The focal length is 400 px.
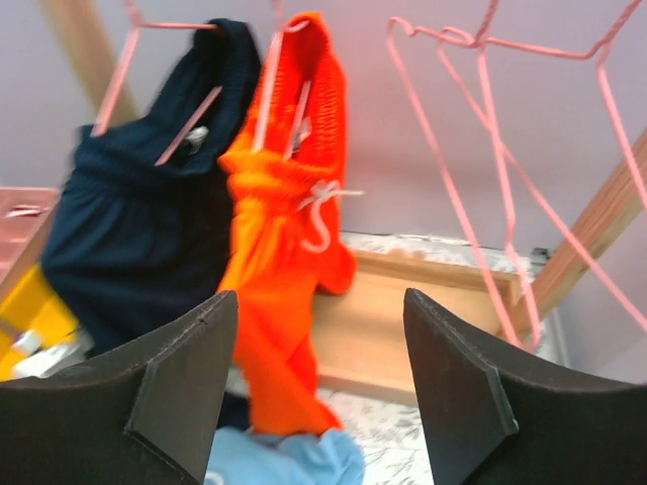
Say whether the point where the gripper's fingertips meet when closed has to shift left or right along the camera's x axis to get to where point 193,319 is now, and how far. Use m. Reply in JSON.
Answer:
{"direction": "left", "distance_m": 0.034}

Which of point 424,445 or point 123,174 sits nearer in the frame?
point 123,174

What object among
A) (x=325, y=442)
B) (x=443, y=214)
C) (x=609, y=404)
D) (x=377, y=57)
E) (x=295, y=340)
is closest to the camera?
(x=609, y=404)

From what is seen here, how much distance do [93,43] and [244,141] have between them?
0.561 ft

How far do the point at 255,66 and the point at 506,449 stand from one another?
497mm

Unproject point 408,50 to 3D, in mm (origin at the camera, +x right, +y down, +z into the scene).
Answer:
(115, -267, 534)

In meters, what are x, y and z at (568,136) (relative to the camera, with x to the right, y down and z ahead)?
(0.372, -0.167, 0.597)

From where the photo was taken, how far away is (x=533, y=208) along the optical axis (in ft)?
2.34

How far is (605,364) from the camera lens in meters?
0.57

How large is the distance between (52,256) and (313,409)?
0.31 meters

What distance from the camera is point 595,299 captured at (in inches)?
24.12

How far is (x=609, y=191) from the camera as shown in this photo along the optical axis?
1.247ft

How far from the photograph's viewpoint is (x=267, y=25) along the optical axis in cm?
52.0

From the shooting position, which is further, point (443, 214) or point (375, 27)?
point (443, 214)

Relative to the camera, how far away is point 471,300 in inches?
27.29

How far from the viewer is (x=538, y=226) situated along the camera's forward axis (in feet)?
2.44

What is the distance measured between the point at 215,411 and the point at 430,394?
0.211 feet

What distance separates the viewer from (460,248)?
2.589 ft

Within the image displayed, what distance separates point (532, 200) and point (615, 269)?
181 millimetres

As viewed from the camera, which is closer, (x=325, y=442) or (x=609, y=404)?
(x=609, y=404)

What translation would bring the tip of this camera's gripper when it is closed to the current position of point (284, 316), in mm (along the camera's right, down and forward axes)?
(-36, 47, 228)

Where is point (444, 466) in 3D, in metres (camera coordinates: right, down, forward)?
(0.030, 0.056, 0.100)

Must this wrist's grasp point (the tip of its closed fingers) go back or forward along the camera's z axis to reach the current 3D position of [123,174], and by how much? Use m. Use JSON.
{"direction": "forward", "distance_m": 0.170}

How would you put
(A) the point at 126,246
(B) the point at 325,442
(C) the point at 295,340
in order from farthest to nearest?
(B) the point at 325,442 > (C) the point at 295,340 > (A) the point at 126,246

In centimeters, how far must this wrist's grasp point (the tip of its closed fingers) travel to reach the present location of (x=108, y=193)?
24.8

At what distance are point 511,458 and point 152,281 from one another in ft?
1.28

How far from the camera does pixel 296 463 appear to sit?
50.2 centimetres
